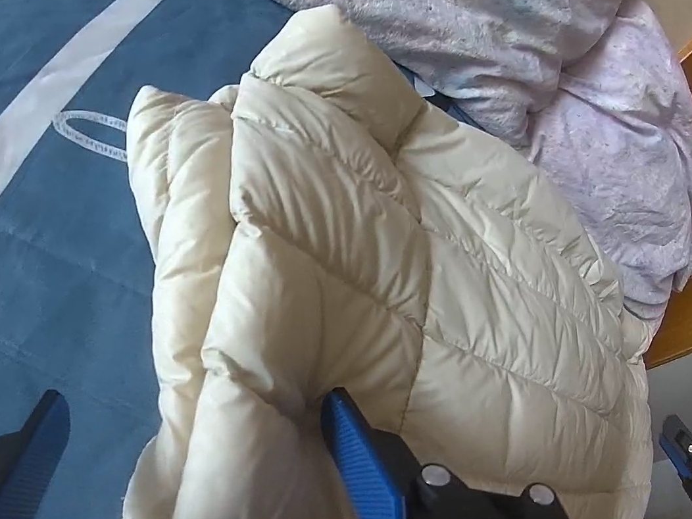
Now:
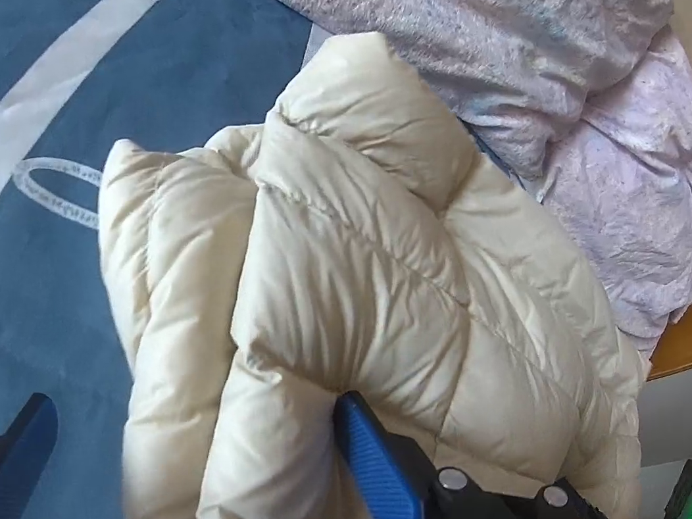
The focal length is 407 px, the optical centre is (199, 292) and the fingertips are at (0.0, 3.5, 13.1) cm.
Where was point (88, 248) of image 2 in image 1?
[115, 174]
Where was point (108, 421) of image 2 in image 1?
[132, 306]
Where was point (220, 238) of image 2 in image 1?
[222, 143]
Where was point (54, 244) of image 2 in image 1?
[86, 172]
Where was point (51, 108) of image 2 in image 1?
[81, 76]
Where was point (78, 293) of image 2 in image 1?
[107, 206]
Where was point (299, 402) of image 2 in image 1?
[282, 257]
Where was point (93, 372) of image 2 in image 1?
[119, 266]
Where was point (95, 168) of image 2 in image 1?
[119, 117]
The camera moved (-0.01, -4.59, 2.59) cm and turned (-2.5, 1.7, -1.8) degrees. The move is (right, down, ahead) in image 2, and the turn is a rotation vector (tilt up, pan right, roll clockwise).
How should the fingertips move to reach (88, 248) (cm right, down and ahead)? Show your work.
Same point in image 1: (115, 174)
Lens distortion: small
Without the rotation = (115, 174) rotated by (2.5, -1.7, 1.8) degrees = (105, 151)
Parallax in y = 151 - 248 = -97 px
Pixels from centre = 151 - 292 = -141 px
Depth = (focal length · move down - pixels from centre · move ahead) / parallax = (407 · (-4.59) - (-141) · 2.59) / (-97) = (-1868.13 - (-365.19)) / (-97) = -1502.94 / (-97) = 15.5 cm
Right of the camera = (x - centre x) · depth / focal length = (88 - 199) · 15.5 / 407 = -4.2 cm
Down from the camera = (y - centre y) · depth / focal length = (248 - 292) · 15.5 / 407 = -1.7 cm
From the fingertips = (right, down, depth) - fingertips = (-4.2, -1.7, 15.5) - (0.0, 3.5, 13.1) = (-4.2, -5.2, 2.4) cm
Between the fingers? no
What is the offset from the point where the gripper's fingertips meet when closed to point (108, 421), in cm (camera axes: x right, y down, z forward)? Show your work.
Same point in image 1: (132, 306)
Lens distortion: small
Without the rotation = (132, 306) rotated by (2.5, -1.7, 1.8) degrees = (119, 286)
Parallax in y = 286 - 421 = -135 px
Pixels from centre = 286 - 292 = -6 px
Depth = (focal length · move down - pixels from centre · move ahead) / parallax = (407 · (-4.59) - (-6) · 2.59) / (-135) = (-1868.13 - (-15.54)) / (-135) = -1852.59 / (-135) = 13.7 cm
Right of the camera ≈ -3.2 cm
Down from the camera ≈ 4.6 cm
From the fingertips = (right, down, depth) - fingertips = (-3.2, 4.6, 13.7) - (0.0, 3.5, 13.1) = (-3.2, 1.1, 0.6) cm
Between the fingers? maybe
